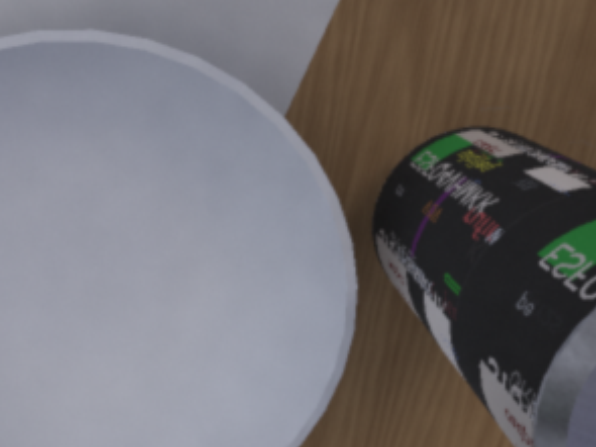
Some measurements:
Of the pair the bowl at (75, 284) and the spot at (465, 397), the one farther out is the spot at (465, 397).
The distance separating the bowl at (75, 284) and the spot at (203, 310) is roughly 4.6cm.
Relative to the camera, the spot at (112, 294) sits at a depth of 24.9cm.
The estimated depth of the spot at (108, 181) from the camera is 23.5cm.
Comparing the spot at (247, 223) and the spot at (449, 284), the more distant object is the spot at (247, 223).
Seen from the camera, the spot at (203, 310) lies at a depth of 25.7cm.
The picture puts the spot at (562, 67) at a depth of 25.5cm.
